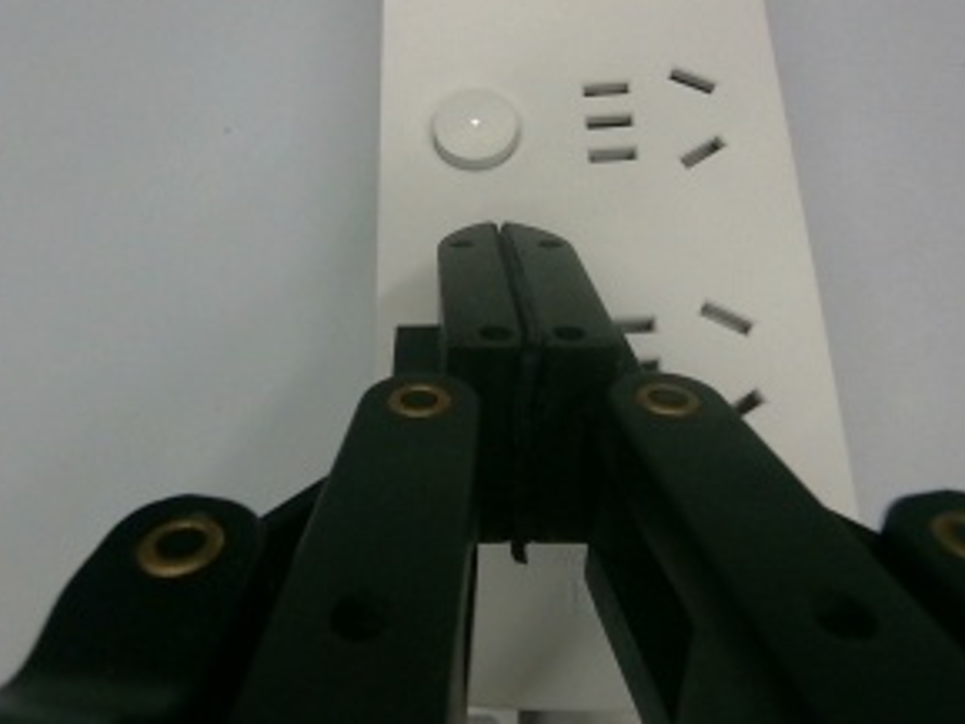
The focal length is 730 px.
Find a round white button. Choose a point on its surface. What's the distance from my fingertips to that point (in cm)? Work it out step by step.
Where the fingertips would meet: at (512, 337), depth: about 11.2 cm
Round white button: at (475, 118), depth: about 12.7 cm
Ahead = object depth - fingertip depth = 12.7 - 11.2 = 1.5 cm
Right of the fingertips: about -0.5 cm
Down from the fingertips: about -3.8 cm
Total distance = sqrt(ahead^2 + right^2 + down^2) = sqrt(1.5^2 + (-0.5)^2 + (-3.8)^2) = 4.1 cm
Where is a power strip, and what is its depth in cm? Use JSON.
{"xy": [586, 121], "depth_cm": 12.7}
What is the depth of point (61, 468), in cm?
14.9
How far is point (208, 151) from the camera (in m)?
0.170
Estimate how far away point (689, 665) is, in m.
0.061
